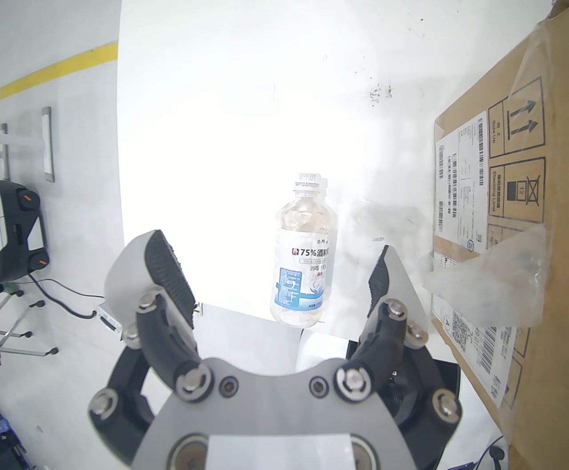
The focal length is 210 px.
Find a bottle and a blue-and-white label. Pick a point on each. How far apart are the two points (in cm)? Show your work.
Bottle: pixel (303, 227), depth ≈ 23.0 cm
Blue-and-white label: pixel (301, 252), depth ≈ 22.9 cm
Gap in the image plane ≈ 2.6 cm
Depth gap = 23.0 - 22.9 = 0.1 cm
Straight-line distance = √(gap in the image plane² + depth gap²) = √(2.6² + 0.1²) = 2.6 cm
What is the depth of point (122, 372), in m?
0.074
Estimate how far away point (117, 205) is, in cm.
118.0
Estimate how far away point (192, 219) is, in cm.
33.7
